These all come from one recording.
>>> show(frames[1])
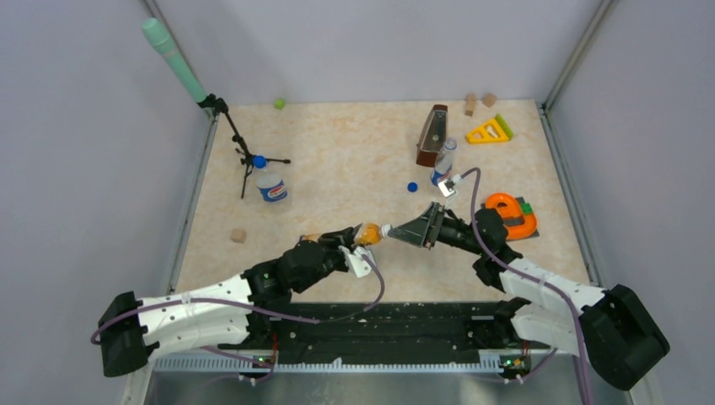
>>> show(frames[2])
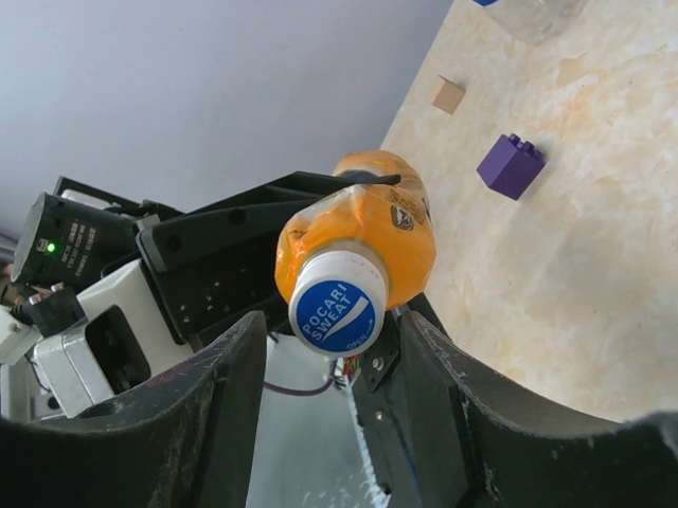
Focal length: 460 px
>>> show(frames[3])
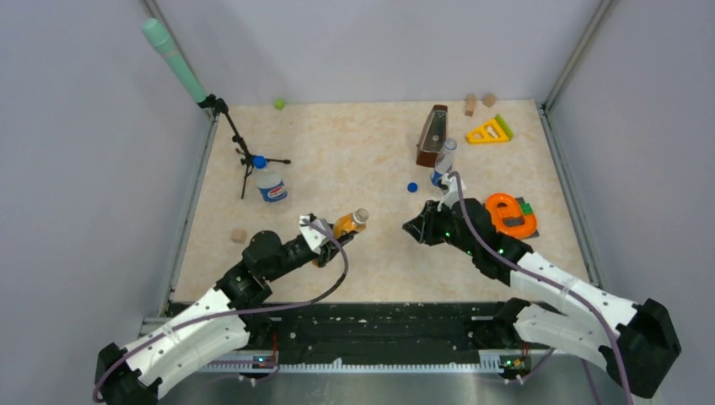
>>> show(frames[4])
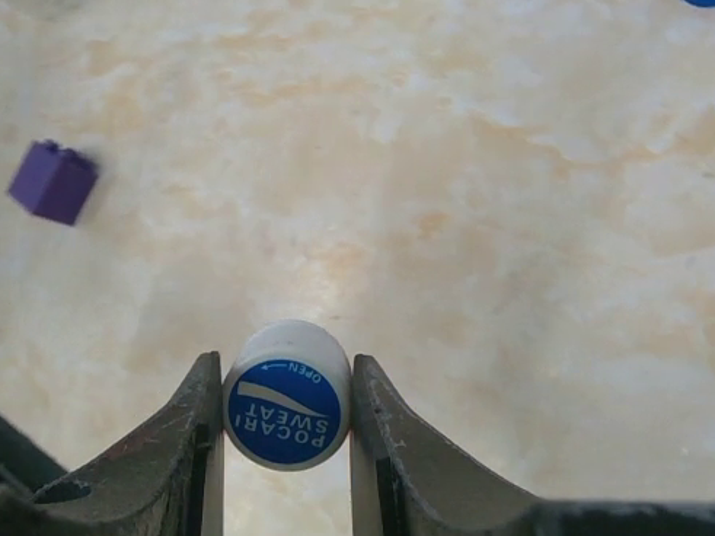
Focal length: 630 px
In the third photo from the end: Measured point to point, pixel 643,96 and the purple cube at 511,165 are 0.10 meters apart.
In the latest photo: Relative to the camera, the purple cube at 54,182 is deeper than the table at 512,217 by 0.08 meters.
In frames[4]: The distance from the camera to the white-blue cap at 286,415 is 0.13 meters.
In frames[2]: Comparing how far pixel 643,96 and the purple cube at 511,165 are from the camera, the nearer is pixel 643,96.
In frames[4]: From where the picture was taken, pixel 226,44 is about 0.36 meters away.
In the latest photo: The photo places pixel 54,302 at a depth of 0.39 meters.
